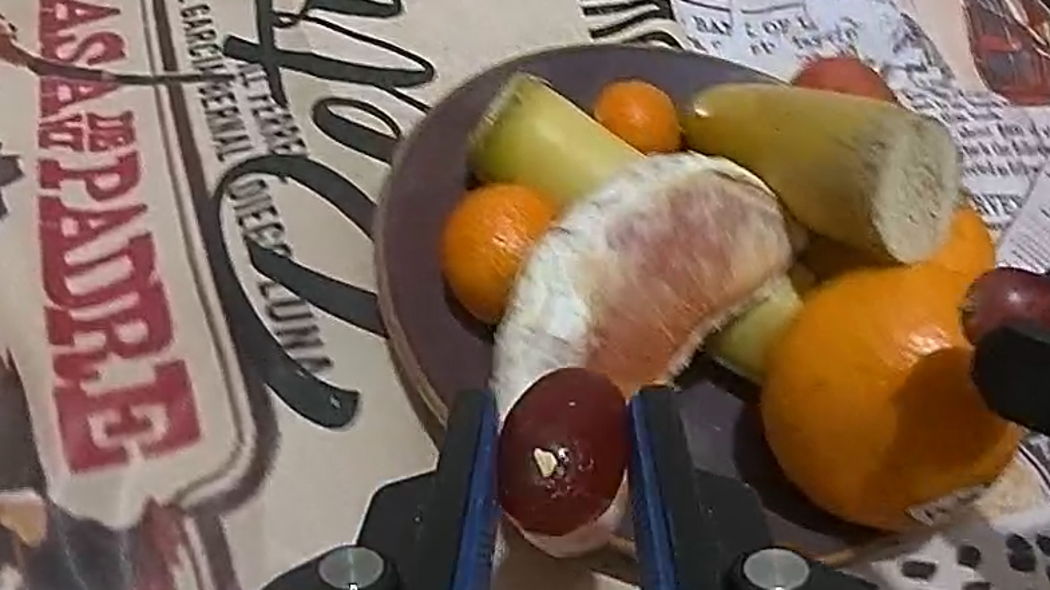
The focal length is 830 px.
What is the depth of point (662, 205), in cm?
19.5
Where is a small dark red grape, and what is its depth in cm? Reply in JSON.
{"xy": [563, 447], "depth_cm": 11.1}
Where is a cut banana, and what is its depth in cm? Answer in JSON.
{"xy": [835, 171], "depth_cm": 18.4}
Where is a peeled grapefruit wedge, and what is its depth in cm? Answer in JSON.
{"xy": [646, 262], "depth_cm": 19.0}
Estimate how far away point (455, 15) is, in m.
0.35
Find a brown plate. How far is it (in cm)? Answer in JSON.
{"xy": [422, 197], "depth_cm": 23.2}
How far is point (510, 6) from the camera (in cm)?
36.5
